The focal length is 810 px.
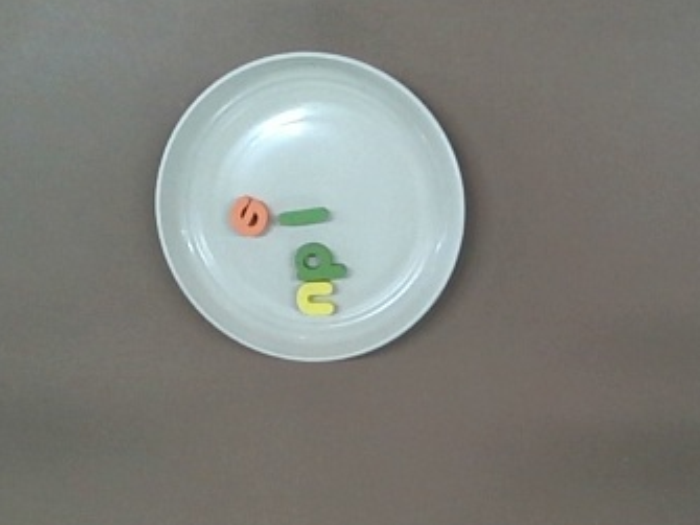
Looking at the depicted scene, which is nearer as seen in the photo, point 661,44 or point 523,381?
point 661,44

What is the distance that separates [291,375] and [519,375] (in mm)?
158

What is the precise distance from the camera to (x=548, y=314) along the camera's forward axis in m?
0.54

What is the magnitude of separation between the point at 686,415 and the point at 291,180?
31.3cm

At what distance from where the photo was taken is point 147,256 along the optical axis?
0.57 metres

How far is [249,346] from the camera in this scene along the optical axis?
0.55m

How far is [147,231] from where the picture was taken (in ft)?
1.85

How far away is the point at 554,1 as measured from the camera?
51.0 cm

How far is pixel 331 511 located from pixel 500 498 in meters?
0.12

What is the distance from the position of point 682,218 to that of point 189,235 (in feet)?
1.07

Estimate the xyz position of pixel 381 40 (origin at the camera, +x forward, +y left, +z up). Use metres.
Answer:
(0.527, -0.021, 0.142)

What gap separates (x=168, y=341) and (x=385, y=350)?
15.2 centimetres

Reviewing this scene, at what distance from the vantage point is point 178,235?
54.3cm

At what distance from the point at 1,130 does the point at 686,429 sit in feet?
1.67

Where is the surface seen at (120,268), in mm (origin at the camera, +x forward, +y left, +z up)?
(570, 157, -5)

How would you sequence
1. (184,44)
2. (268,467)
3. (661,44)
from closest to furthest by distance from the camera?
1. (661,44)
2. (184,44)
3. (268,467)

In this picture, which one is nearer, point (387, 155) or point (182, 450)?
point (387, 155)

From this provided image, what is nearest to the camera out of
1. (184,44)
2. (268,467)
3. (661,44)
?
(661,44)

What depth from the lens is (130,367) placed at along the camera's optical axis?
580mm

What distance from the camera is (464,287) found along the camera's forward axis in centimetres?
54.4

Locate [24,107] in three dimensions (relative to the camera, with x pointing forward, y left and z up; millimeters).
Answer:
(561, 216, 102)

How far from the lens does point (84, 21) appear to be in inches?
21.56
